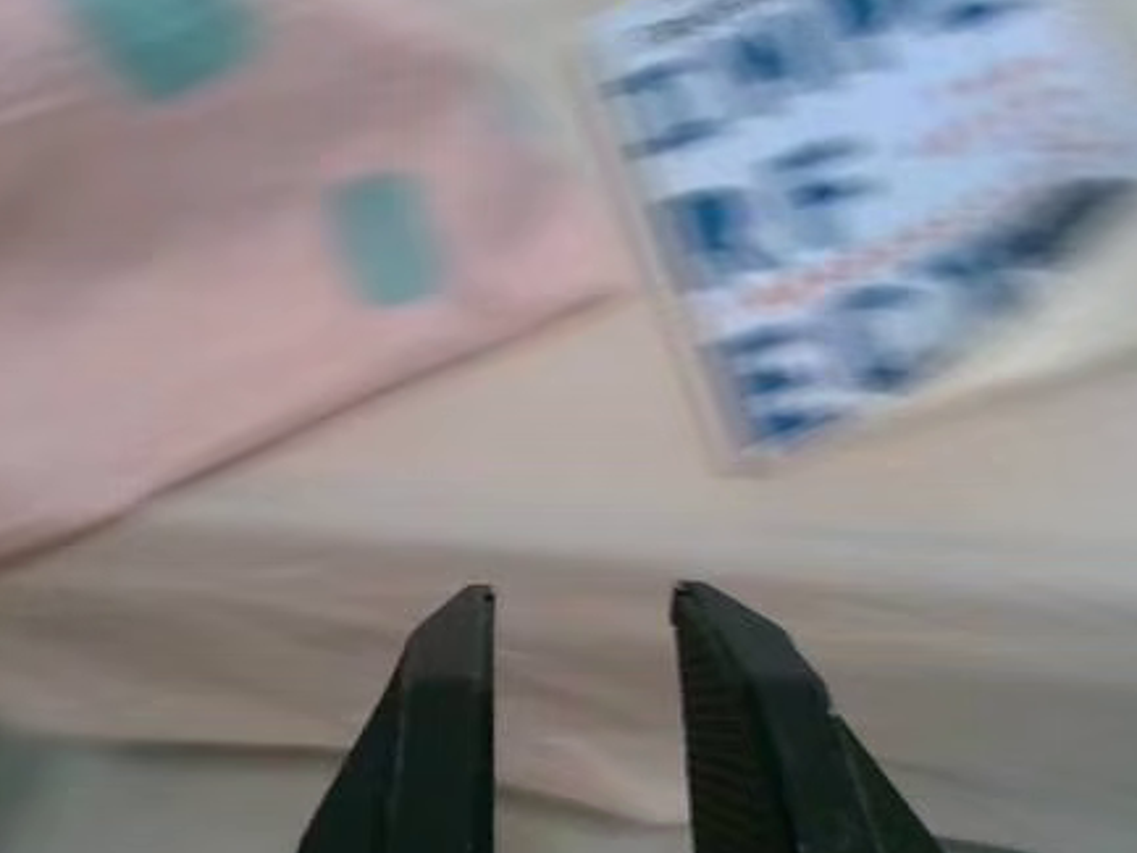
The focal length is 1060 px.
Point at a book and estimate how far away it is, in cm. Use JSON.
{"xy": [883, 137], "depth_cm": 35.5}
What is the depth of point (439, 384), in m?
0.375
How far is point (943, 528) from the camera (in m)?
0.320
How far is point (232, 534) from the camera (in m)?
0.374
